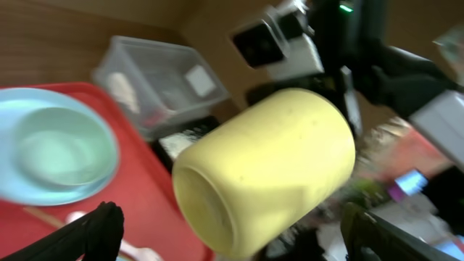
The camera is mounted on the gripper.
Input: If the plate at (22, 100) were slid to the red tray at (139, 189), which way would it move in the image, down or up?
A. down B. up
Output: A
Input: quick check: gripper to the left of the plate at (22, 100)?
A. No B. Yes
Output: A
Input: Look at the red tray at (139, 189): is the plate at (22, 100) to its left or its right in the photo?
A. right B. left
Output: B
